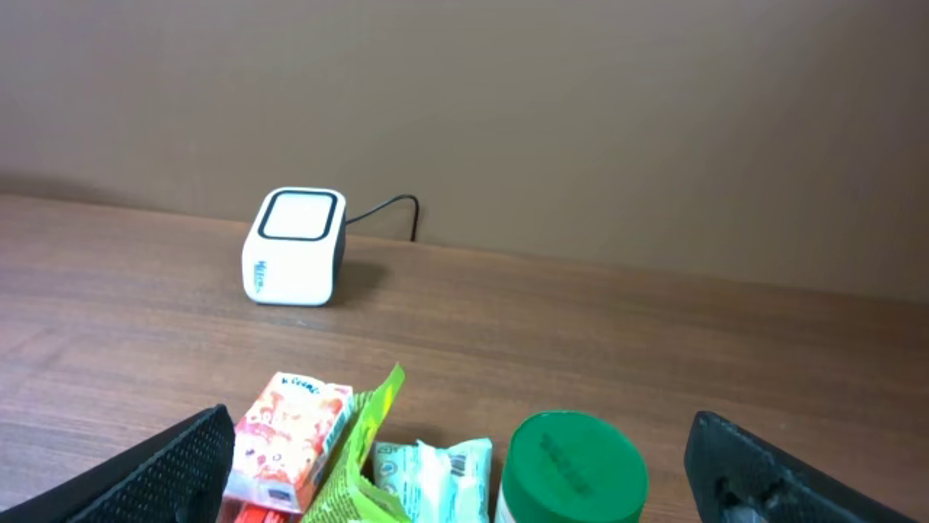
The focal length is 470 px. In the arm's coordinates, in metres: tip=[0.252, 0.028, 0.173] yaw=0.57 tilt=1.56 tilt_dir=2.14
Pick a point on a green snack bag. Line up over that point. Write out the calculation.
Green snack bag: at (350, 500)
Spot straight below the gripper: below the picture
Offset right in the picture ≈ -0.041 m
Offset up in the picture ≈ 0.079 m
Picture right, in the arm's axes = (cos(yaw), sin(yaw)) = (cos(0.57), sin(0.57)) = (0.842, 0.540)
Picture up, in the arm's axes = (-sin(yaw), cos(yaw)) = (-0.540, 0.842)
Move = offset right × picture right + offset up × picture up = -0.041 × (0.842, 0.540) + 0.079 × (-0.540, 0.842) = (-0.077, 0.044) m
New position = tip + move = (0.252, 0.028) + (-0.077, 0.044) = (0.175, 0.072) m
Distance to move = √((-0.077)² + 0.044²) = 0.089 m
Lined up before the move (within 0.02 m)? 0.089 ≥ 0.02, so no
